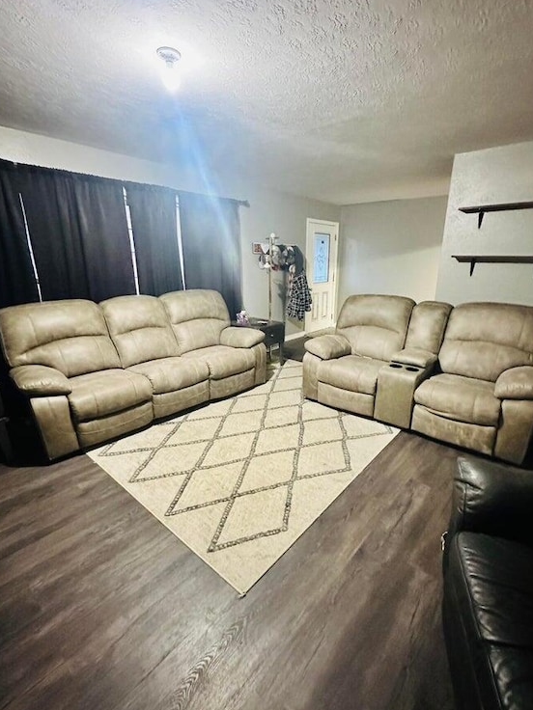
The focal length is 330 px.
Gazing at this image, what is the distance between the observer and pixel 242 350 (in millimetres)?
3514

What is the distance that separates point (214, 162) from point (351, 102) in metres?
1.85

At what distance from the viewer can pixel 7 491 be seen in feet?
6.86

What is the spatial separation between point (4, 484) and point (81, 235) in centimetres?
218

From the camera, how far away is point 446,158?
10.5ft

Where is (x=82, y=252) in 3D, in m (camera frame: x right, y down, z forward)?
(-1.74, -0.97, 3.19)

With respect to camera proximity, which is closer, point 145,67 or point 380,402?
point 145,67

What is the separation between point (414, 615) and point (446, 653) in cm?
15

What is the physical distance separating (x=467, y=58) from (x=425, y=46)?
27 cm

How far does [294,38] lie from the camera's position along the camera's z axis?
148 centimetres

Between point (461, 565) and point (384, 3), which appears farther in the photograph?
point (384, 3)

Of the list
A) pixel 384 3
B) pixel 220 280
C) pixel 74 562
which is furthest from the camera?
pixel 220 280

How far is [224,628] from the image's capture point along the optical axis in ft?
4.26

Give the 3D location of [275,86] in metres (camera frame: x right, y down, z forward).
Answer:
(0.06, -1.57, 1.91)

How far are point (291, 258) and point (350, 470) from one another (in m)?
3.59

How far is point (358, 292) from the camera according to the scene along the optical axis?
252 inches

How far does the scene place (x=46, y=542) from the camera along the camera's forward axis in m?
1.72

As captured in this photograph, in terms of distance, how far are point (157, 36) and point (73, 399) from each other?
2.17m

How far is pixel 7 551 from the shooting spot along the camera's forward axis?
5.49 feet

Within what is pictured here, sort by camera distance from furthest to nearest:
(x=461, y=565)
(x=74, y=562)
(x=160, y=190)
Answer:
(x=160, y=190) > (x=74, y=562) > (x=461, y=565)

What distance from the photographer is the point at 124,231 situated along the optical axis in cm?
341

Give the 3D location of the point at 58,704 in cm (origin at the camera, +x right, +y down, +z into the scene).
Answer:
(-68, 115, 110)

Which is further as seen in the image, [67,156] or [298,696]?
[67,156]
